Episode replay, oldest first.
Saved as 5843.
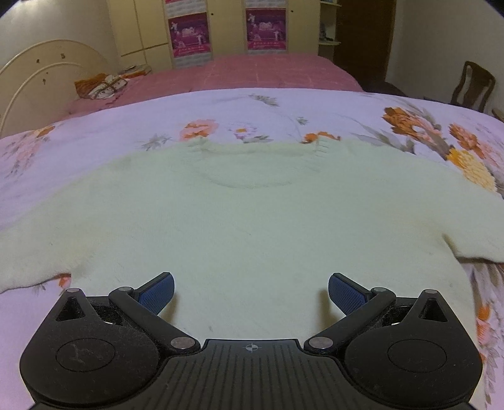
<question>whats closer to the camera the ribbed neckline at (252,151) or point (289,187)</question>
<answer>point (289,187)</answer>
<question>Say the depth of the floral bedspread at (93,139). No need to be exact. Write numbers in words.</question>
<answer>three hundred seventeen millimetres</answer>
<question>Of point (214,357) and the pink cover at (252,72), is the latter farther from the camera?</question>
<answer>yes</answer>
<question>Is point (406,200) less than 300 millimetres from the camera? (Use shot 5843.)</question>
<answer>yes</answer>
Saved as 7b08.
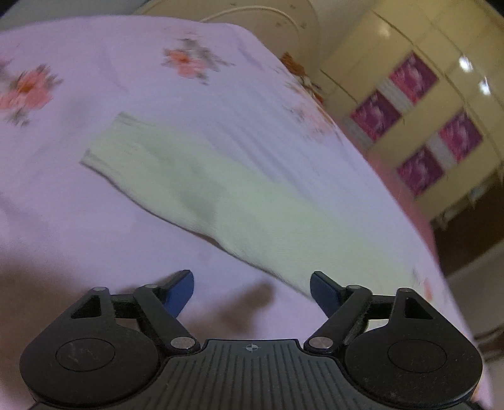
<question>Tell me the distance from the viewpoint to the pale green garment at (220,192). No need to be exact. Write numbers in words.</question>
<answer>one hundred fifty-nine millimetres</answer>
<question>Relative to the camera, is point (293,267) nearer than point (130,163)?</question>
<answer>no</answer>
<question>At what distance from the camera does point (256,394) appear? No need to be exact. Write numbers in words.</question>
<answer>forty-three millimetres</answer>
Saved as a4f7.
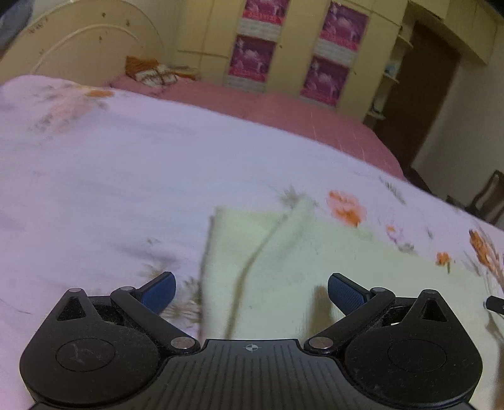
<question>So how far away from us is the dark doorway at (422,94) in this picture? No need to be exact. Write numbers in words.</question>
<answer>two thousand one hundred twenty-four millimetres</answer>
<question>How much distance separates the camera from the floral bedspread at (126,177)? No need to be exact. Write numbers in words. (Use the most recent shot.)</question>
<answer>one hundred eighty-two millimetres</answer>
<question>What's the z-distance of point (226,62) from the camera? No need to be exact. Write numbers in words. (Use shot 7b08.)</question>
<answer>two hundred eighty-nine millimetres</answer>
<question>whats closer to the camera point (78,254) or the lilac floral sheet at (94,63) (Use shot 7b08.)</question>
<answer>point (78,254)</answer>
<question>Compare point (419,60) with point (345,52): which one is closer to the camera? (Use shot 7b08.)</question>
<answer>point (419,60)</answer>
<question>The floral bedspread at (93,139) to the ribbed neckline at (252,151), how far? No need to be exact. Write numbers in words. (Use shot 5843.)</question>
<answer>two hundred eighty-five millimetres</answer>
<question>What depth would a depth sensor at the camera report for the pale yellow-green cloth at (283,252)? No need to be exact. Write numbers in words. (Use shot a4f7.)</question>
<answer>one hundred sixty-one millimetres</answer>
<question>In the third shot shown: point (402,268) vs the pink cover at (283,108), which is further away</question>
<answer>the pink cover at (283,108)</answer>
